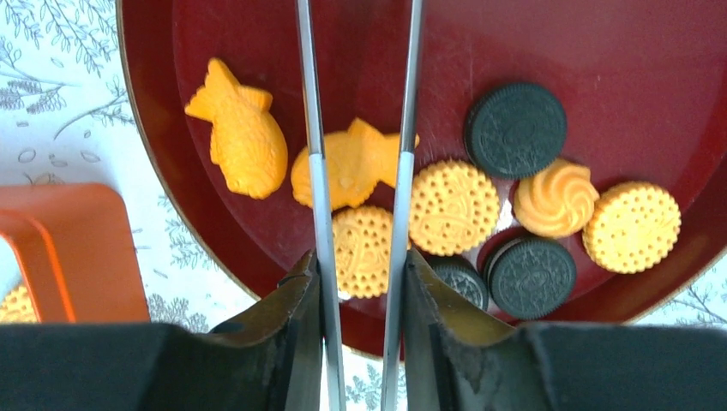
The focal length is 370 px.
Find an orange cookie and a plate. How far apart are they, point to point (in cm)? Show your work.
Orange cookie: pixel (455, 201), depth ≈ 18.0 cm
Plate: pixel (627, 57), depth ≈ 17.6 cm
Difference across the image ≈ 10.7 cm
Depth difference = 18.0 − 17.6 = 0.4 cm
Total distance = √(difference across the image² + depth difference²) = √(10.7² + 0.4²) = 10.7 cm
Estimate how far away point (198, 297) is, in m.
0.208
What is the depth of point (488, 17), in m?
0.170
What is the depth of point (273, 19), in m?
0.166
